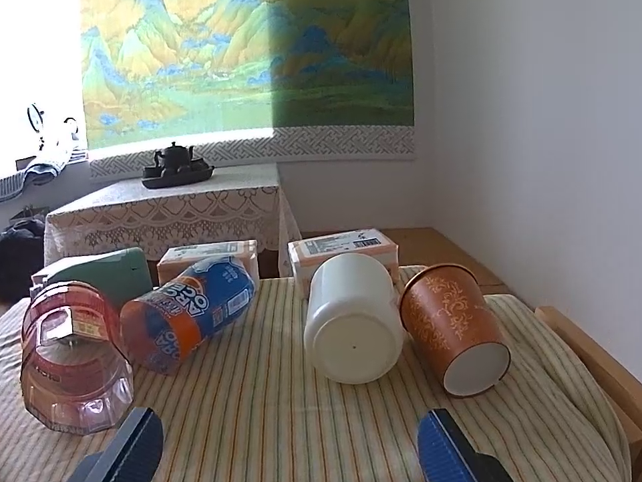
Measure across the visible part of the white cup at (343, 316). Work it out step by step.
Actual size ≈ 6.5 cm
Edge pixels: (308, 311), (401, 326)
Size in pixels = sqrt((401 - 308)^2 + (326 - 311)^2) = 94 px
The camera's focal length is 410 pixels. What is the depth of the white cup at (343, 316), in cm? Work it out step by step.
Distance from the camera = focal length * actual size / size in pixels = 410 * 6.5 / 94 = 28.4 cm
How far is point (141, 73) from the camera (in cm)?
151.3
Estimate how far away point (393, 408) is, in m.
0.273
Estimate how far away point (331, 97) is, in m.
1.598
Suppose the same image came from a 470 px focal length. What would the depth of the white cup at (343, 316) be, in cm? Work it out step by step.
Distance from the camera = focal length * actual size / size in pixels = 470 * 6.5 / 94 = 32.5 cm
